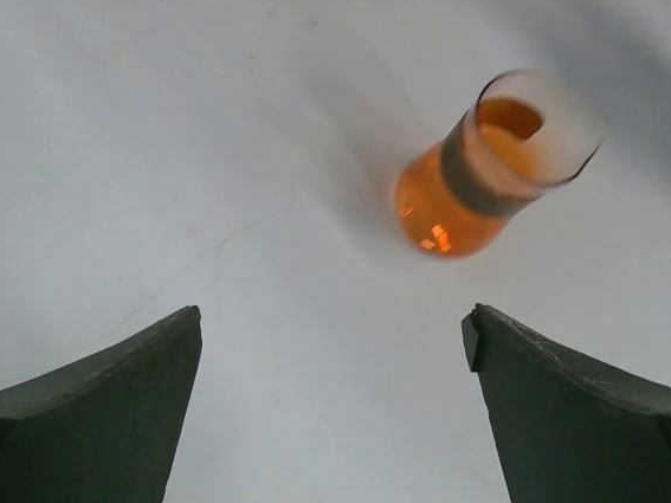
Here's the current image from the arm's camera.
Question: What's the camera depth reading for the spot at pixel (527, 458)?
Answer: About 106 millimeters

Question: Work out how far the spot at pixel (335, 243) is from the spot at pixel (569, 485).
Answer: About 279 millimeters

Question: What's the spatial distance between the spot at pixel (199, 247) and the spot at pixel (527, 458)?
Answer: About 278 millimeters

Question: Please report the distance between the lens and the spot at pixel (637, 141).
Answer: About 432 millimeters

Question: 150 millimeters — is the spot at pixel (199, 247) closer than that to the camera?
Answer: No

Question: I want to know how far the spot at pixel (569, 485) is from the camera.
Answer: About 86 millimeters

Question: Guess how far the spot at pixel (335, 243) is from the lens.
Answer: About 356 millimeters

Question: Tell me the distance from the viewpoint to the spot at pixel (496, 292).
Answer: About 368 millimeters

